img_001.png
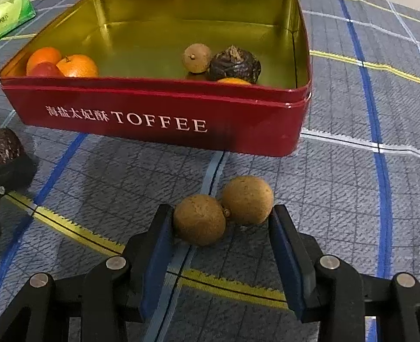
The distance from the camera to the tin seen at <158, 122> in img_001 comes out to 6.1 inches.
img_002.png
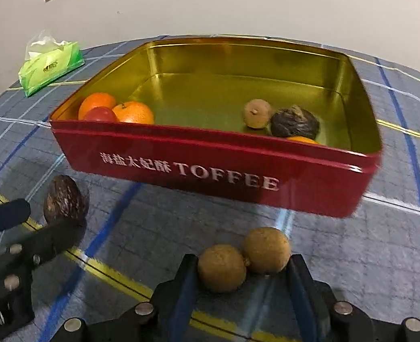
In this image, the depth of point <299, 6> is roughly 17.7 inches.
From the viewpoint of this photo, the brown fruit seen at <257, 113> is 7.4 inches away.
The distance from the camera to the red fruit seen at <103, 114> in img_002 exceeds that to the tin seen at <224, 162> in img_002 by 1.1 inches.
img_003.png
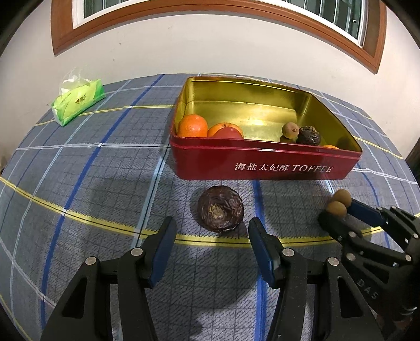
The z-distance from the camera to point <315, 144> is 7.7 inches.
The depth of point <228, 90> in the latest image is 10.4 inches.
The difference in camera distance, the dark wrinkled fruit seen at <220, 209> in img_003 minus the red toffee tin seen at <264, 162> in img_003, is -1.2 inches.
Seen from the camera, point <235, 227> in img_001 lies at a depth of 5.4 inches.
